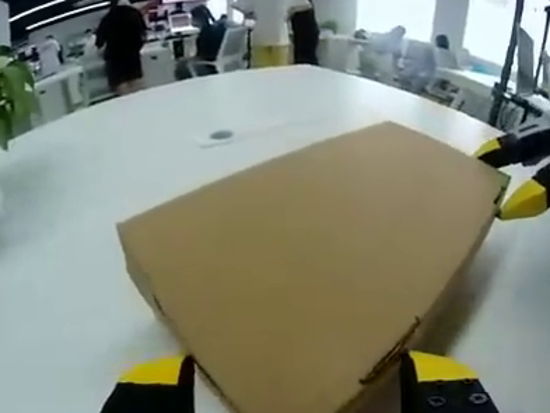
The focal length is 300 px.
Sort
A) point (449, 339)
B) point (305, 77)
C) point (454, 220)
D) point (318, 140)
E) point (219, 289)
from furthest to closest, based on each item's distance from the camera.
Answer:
point (305, 77) > point (318, 140) > point (449, 339) > point (454, 220) > point (219, 289)

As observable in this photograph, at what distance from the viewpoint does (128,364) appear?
0.577 ft

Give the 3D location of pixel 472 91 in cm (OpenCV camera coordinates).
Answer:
(148.3, -92.0, 177.7)

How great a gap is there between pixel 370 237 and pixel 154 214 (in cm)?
12.2

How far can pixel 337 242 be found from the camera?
5.70 inches

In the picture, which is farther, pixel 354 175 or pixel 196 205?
pixel 354 175

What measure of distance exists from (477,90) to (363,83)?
1.491m

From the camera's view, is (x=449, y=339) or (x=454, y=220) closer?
(x=454, y=220)

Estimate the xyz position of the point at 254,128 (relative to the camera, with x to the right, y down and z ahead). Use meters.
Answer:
(-0.040, -0.145, 0.532)

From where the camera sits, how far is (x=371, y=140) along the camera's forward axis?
0.833 ft

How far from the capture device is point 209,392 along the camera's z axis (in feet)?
0.538

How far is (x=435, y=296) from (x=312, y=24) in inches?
137.06

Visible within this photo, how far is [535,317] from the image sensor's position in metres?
0.187

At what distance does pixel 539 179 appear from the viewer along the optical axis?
6.70 inches

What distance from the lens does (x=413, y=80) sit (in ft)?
11.141

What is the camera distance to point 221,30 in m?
2.407

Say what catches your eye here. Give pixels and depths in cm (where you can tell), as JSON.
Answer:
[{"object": "closed brown cardboard shoe box", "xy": [316, 258], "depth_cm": 13.6}, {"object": "round white table", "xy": [23, 314]}, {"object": "small round port", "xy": [220, 135], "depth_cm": 50.7}]

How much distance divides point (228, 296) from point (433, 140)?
0.259 metres
